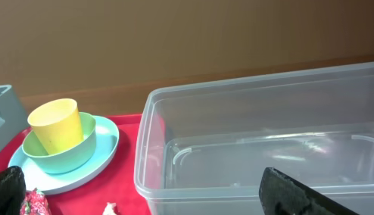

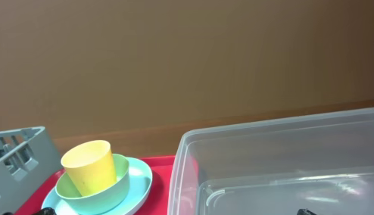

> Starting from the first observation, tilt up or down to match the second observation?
Up
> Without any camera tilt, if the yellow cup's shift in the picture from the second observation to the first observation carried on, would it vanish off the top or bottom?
Top
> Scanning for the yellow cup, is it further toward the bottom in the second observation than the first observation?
Yes
